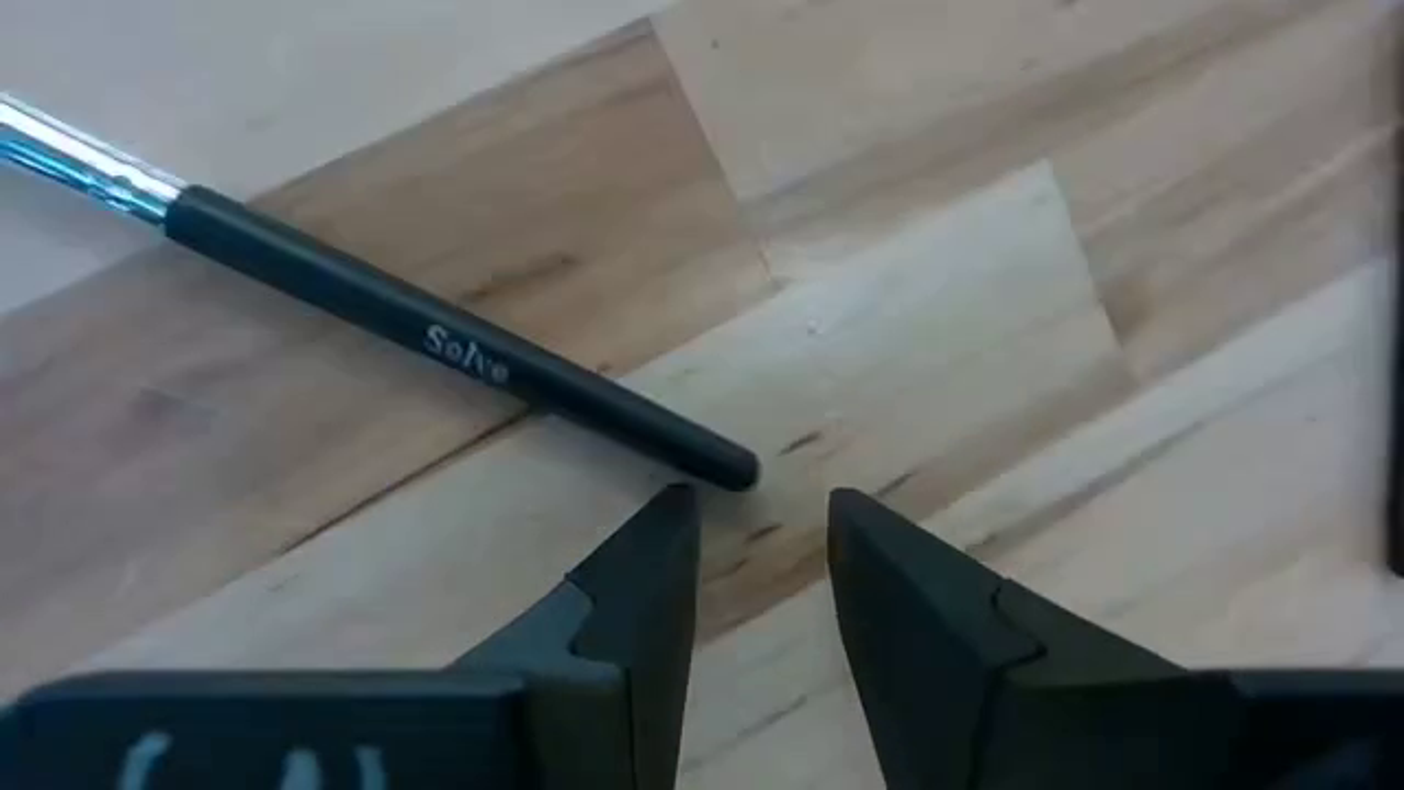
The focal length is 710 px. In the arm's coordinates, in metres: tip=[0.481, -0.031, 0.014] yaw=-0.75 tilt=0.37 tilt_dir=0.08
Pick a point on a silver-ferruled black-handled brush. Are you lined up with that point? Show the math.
Silver-ferruled black-handled brush: pixel (207, 220)
Going straight down, the gripper lands at: (767, 521)
Error right in the picture ≈ -0.075 m
Error up in the picture ≈ 0.044 m
Picture right, in the arm's axes = (cos(yaw), sin(yaw)) = (cos(-0.75), sin(-0.75)) = (0.732, -0.682)
Picture up, in the arm's axes = (-sin(yaw), cos(yaw)) = (0.682, 0.732)
Move = error right × picture right + error up × picture up = -0.075 × (0.732, -0.682) + 0.044 × (0.682, 0.732) = (-0.025, 0.083) m
Goal = tip + move = (0.481, -0.031) + (-0.025, 0.083) = (0.456, 0.052) m
Length of the move = √((-0.025)² + 0.083²) = 0.087 m
Lined up (within 0.02 m)? 0.087 ≥ 0.02, so no
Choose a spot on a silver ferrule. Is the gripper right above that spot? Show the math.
Silver ferrule: pixel (47, 145)
Going straight down, the gripper lands at: (767, 521)
Error right in the picture ≈ -0.094 m
Error up in the picture ≈ 0.054 m
Picture right, in the arm's axes = (cos(yaw), sin(yaw)) = (cos(-0.75), sin(-0.75)) = (0.732, -0.682)
Picture up, in the arm's axes = (-sin(yaw), cos(yaw)) = (0.682, 0.732)
Move = error right × picture right + error up × picture up = -0.094 × (0.732, -0.682) + 0.054 × (0.682, 0.732) = (-0.032, 0.104) m
Goal = tip + move = (0.481, -0.031) + (-0.032, 0.104) = (0.449, 0.073) m
Length of the move = √((-0.032)² + 0.104²) = 0.109 m
Lined up (within 0.02 m)? 0.109 ≥ 0.02, so no
